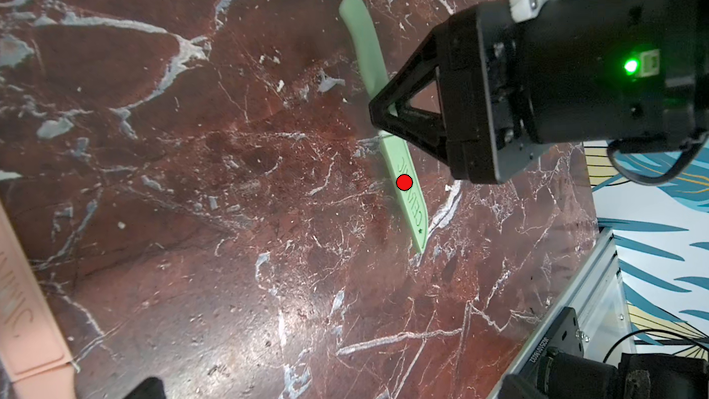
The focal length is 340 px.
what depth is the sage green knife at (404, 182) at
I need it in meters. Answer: 0.257 metres
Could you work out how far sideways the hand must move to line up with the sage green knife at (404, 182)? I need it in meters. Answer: right: 0.056 metres
